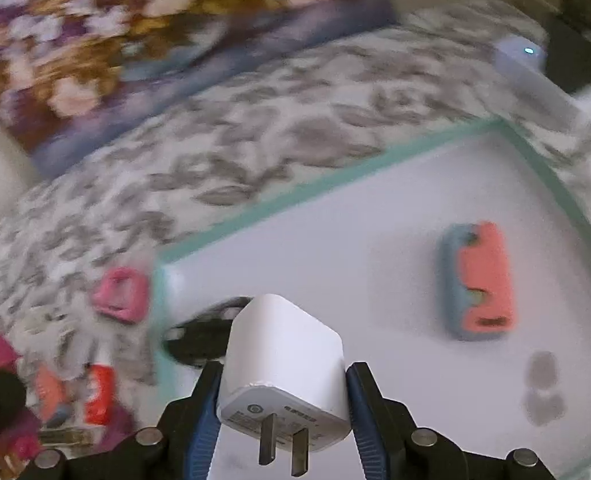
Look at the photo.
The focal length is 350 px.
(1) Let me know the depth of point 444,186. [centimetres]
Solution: The depth is 24cm.
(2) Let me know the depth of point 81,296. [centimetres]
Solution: The depth is 32cm.
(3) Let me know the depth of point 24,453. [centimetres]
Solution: The depth is 10cm.
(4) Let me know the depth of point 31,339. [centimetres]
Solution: The depth is 32cm.
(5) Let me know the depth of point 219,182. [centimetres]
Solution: The depth is 32cm.
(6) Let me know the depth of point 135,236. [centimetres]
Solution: The depth is 33cm.
